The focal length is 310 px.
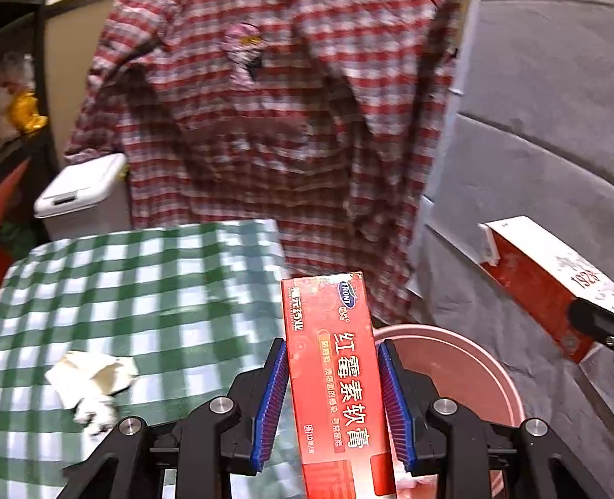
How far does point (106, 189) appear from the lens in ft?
1.757

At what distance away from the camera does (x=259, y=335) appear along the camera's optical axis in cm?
31.6

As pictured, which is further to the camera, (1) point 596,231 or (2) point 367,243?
(2) point 367,243

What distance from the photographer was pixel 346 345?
10.9 cm

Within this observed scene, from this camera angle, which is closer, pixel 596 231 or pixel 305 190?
pixel 596 231

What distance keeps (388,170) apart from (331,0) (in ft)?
1.078

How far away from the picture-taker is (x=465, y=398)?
0.372 m

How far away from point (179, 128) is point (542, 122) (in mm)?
710

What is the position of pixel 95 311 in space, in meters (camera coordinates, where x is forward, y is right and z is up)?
(0.319, -0.266, -0.071)

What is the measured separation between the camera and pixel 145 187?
0.713 meters

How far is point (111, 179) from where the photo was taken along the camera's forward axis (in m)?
0.567

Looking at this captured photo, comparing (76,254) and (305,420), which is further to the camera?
(76,254)

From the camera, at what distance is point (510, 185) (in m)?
0.327

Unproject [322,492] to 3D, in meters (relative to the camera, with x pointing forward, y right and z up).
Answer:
(0.083, 0.003, -0.083)

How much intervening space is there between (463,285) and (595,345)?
317mm

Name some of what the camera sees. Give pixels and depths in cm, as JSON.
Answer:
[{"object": "red plaid shirt", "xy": [274, 107], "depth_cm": 59.0}, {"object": "pink trash bin", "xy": [482, 360], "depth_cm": 34.9}, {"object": "crumpled white tissue", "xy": [92, 385], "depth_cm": 23.4}, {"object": "white lidded bin", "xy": [77, 193], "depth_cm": 49.7}, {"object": "checked tablecloth", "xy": [122, 289], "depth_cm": 35.5}, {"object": "carton", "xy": [537, 279], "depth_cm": 15.8}]

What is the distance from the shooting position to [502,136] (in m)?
0.327

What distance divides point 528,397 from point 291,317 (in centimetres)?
38.3
